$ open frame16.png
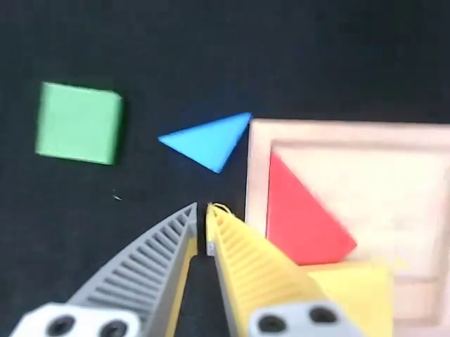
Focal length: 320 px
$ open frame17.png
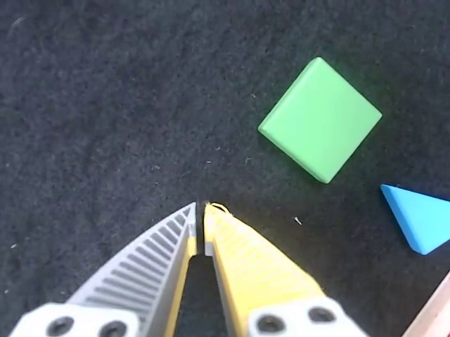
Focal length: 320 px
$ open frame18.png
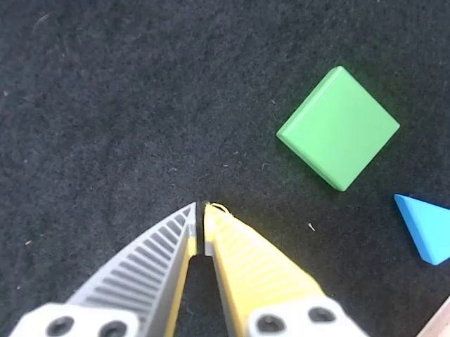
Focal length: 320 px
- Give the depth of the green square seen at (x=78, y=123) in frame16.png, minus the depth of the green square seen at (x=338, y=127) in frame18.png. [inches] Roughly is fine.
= 1
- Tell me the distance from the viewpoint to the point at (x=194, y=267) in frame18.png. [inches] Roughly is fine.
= 5
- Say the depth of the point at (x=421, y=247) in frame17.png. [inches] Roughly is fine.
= 5
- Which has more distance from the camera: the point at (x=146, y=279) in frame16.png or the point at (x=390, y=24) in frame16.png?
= point at (x=390, y=24) in frame16.png
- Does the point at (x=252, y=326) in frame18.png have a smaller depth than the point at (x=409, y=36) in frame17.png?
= Yes.
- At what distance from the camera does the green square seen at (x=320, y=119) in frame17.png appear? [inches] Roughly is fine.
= 5
